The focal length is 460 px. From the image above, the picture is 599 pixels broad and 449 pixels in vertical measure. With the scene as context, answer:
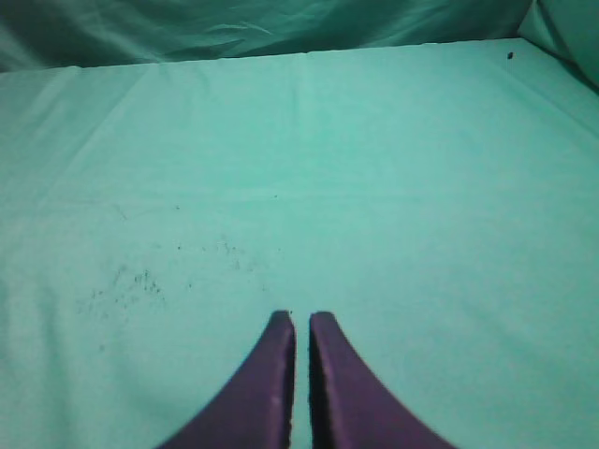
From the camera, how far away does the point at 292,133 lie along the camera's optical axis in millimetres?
479

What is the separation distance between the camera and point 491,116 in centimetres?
46.3

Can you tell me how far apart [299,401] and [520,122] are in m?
0.419

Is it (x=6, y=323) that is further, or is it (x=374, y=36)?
(x=374, y=36)

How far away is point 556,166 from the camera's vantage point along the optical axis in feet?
1.266

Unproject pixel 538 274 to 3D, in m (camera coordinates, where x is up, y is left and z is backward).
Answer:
(-0.042, -0.151, -0.296)

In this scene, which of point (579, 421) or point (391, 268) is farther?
point (391, 268)

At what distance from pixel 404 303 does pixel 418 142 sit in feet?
0.655

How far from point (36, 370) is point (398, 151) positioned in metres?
0.329

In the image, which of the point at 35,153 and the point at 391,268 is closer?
the point at 391,268

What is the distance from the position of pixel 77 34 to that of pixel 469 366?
28.73 inches

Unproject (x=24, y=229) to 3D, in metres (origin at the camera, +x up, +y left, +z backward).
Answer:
(-0.018, 0.234, -0.392)

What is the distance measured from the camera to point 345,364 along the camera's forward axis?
3.45 inches

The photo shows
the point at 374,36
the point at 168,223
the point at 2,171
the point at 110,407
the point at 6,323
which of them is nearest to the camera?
the point at 110,407

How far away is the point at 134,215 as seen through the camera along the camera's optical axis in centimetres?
39.2

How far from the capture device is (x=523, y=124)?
44.3cm

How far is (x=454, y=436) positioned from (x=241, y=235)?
20.0 centimetres

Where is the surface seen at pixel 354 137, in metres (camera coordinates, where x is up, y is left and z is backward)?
(0.071, -0.053, -0.459)

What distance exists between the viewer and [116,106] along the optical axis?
1.910 ft

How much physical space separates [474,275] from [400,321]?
63mm

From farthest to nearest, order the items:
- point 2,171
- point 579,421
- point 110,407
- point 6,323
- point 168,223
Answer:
point 2,171, point 168,223, point 6,323, point 110,407, point 579,421

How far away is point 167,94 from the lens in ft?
1.955

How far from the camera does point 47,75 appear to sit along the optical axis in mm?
702
